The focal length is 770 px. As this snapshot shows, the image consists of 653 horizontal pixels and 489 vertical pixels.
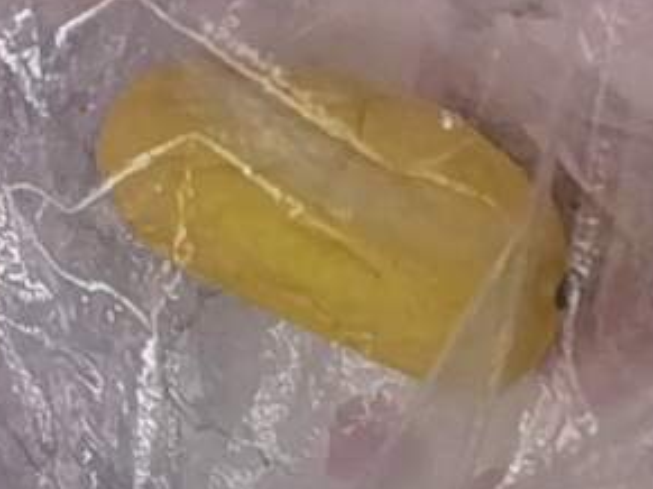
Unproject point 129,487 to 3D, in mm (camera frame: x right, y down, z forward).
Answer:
(-61, 73, 222)

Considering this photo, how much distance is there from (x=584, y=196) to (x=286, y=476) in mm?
102

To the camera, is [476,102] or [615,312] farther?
[476,102]

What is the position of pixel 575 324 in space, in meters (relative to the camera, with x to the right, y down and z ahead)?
(0.044, 0.014, 0.132)

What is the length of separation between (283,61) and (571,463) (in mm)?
118

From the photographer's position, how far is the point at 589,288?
0.130 meters

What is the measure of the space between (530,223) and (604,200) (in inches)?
0.54

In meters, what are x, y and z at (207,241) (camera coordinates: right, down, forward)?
(-0.024, -0.001, 0.154)

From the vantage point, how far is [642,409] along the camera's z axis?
0.121 meters

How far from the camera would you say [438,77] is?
156mm

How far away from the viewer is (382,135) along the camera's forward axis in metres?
0.142

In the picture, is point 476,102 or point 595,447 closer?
point 595,447

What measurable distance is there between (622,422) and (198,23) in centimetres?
15.9

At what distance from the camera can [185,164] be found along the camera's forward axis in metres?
0.158

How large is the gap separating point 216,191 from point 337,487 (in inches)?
2.91

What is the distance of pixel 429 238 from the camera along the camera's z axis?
5.27 inches

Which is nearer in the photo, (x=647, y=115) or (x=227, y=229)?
(x=647, y=115)

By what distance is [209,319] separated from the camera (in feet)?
0.666

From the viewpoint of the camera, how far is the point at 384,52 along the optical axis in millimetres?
167

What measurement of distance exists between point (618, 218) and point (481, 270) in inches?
1.01

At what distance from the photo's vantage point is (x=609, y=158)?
12.9cm
